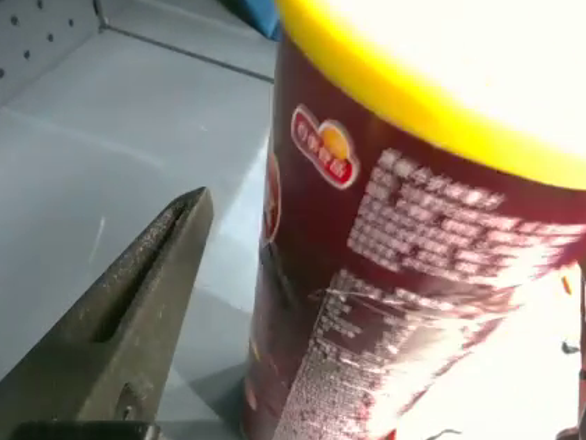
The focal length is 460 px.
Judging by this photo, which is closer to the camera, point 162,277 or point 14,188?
point 162,277

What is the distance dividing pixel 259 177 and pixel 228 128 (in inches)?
2.19

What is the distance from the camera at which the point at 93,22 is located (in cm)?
42.6

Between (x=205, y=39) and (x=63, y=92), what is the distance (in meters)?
0.133

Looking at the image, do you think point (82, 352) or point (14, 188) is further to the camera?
point (14, 188)

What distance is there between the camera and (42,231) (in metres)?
0.288

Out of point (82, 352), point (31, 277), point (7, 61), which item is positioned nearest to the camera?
point (82, 352)

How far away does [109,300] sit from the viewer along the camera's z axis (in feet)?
0.299

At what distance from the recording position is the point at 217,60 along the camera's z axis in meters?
0.413

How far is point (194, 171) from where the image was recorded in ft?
1.076

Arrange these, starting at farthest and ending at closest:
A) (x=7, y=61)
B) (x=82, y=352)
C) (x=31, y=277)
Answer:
1. (x=7, y=61)
2. (x=31, y=277)
3. (x=82, y=352)

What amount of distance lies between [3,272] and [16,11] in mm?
201

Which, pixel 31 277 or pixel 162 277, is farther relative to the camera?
pixel 31 277

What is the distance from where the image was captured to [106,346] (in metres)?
0.081

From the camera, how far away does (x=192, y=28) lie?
43.6 centimetres

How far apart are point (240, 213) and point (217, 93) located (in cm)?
12.8

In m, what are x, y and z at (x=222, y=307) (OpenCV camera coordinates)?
(-0.039, 0.050, 0.266)

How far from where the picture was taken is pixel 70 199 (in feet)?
1.002

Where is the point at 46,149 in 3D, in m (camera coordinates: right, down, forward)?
(-0.163, -0.047, 0.326)

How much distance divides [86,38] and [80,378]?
417 millimetres

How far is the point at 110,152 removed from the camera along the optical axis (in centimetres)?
33.1

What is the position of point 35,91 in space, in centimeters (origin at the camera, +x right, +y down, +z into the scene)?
(-18.5, -9.3, 35.6)

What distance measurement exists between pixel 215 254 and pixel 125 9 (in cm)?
28.3
